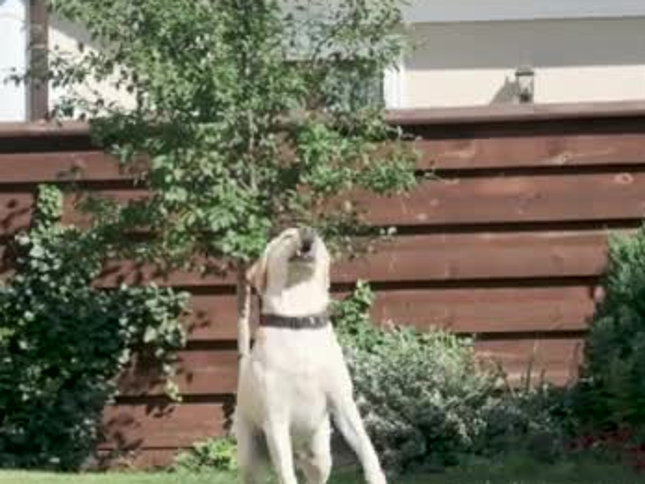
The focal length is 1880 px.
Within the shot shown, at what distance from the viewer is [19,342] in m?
12.9

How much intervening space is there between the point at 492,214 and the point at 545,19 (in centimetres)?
381

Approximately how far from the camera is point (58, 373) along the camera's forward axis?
12890mm

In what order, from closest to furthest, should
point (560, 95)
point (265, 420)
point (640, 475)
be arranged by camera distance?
point (265, 420) < point (640, 475) < point (560, 95)

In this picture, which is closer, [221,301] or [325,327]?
[325,327]

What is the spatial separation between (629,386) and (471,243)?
66.9 inches

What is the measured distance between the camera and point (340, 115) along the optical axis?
1189 cm

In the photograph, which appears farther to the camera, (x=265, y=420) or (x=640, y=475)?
(x=640, y=475)

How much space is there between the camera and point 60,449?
12793 mm

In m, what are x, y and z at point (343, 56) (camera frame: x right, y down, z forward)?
(0.13, -1.17, 11.90)

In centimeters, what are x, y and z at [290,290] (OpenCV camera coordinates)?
(-14, 21, 807)

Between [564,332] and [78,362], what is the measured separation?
10.8 feet

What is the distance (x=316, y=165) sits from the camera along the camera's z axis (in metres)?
11.5

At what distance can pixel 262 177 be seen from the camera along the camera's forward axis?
1169cm

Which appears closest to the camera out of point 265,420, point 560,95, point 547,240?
point 265,420

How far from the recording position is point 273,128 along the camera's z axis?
11727mm

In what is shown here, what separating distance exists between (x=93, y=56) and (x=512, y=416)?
3.46 meters

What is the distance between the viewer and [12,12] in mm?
16409

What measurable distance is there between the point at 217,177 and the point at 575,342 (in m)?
2.87

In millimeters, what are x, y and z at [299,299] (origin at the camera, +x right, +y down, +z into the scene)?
(-99, 246, 8076)

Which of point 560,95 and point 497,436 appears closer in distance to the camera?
point 497,436

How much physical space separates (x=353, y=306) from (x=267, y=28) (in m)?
2.22

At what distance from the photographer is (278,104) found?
1151 cm
